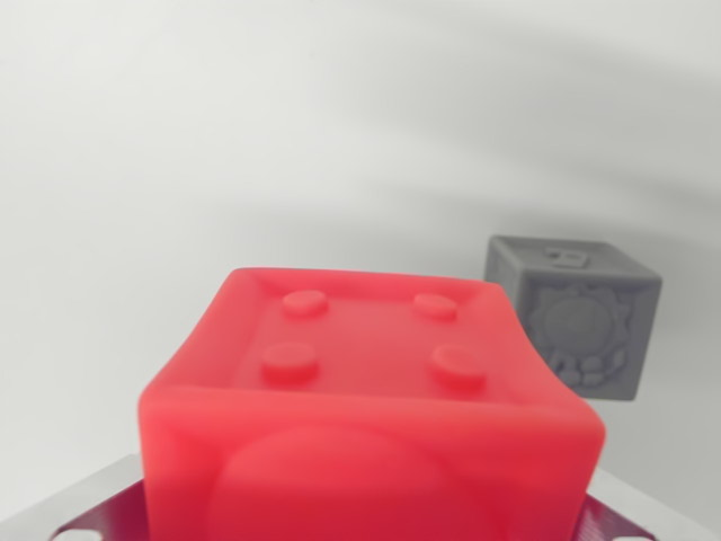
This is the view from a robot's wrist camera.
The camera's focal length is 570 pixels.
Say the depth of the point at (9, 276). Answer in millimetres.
269

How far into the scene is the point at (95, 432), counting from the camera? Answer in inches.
11.6

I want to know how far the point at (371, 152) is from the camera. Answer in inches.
9.9

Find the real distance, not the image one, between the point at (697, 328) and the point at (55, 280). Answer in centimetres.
30.4

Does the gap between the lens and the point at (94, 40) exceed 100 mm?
Yes.

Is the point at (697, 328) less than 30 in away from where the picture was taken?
Yes.

